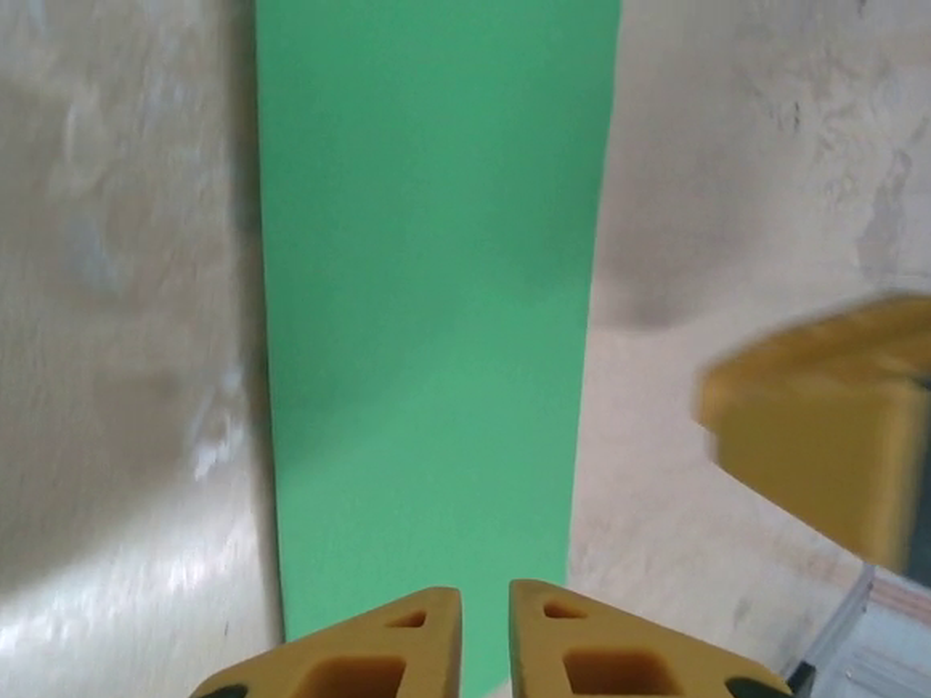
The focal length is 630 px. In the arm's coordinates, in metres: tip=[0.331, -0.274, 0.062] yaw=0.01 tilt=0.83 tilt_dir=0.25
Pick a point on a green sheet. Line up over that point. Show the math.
Green sheet: pixel (434, 129)
Going straight down, the gripper lands at: (315, 511)
Gap right in the picture ≈ 0.031 m
Gap up in the picture ≈ 0.072 m
Picture right, in the arm's axes = (cos(yaw), sin(yaw)) = (cos(0.01), sin(0.01)) = (1.000, 0.010)
Picture up, in the arm's axes = (-sin(yaw), cos(yaw)) = (-0.010, 1.000)
Move = gap right × picture right + gap up × picture up = 0.031 × (1.000, 0.010) + 0.072 × (-0.010, 1.000) = (0.030, 0.072) m
New position = tip + move = (0.331, -0.274) + (0.030, 0.072) = (0.361, -0.202) m
Length of the move = √(0.030² + 0.072²) = 0.078 m
Lined up already (within 0.02 m)? 0.078 ≥ 0.02, so no
